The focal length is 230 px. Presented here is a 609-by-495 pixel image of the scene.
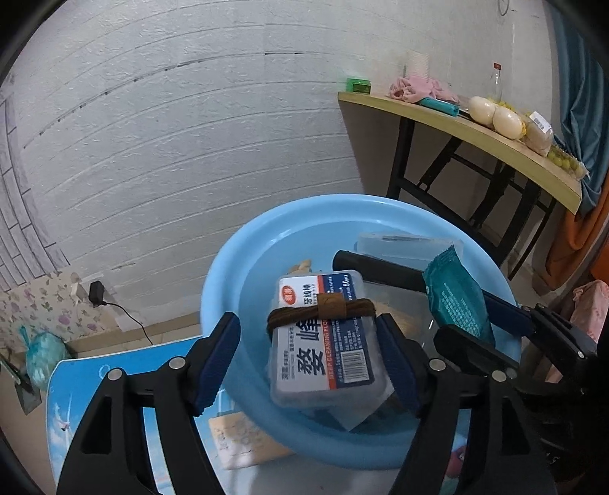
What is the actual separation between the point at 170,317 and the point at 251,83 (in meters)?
0.81

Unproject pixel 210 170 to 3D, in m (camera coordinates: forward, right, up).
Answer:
(0.519, -0.236, 0.208)

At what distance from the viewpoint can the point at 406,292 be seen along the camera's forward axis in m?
0.15

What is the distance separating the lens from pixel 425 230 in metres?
0.23

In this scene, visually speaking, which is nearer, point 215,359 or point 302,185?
point 215,359

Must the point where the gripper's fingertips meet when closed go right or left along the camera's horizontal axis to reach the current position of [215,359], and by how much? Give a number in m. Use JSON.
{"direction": "left", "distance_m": 0.036}

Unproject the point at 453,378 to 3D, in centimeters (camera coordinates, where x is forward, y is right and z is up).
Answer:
(6.0, 5.1, -4.3)

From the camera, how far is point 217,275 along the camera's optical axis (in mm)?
163

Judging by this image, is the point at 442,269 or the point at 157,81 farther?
the point at 157,81

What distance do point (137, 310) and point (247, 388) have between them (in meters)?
0.82

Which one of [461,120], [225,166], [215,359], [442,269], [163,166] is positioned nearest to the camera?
[215,359]

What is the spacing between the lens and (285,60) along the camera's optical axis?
1.336 ft

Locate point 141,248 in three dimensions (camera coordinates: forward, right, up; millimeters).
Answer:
(551, -471, 17)

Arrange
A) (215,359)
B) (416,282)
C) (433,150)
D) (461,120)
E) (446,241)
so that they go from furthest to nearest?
(433,150) → (461,120) → (446,241) → (416,282) → (215,359)

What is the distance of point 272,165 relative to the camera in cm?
58.3

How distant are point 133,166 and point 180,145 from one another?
129mm

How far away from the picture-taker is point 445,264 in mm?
129

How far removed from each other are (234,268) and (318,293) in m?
0.09

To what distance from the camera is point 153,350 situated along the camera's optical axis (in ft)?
0.67

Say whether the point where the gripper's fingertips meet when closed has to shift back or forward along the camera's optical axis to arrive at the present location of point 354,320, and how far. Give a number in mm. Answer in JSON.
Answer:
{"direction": "back", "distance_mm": 20}

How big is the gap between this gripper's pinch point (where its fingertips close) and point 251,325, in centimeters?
6.3

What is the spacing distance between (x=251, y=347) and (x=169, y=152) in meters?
0.51

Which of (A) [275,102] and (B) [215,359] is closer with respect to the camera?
(B) [215,359]

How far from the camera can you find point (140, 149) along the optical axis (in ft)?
1.31

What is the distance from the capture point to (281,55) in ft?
1.29

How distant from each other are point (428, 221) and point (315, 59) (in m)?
0.50

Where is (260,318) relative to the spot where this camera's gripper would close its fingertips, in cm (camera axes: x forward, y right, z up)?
(6.1, -3.9, -2.0)
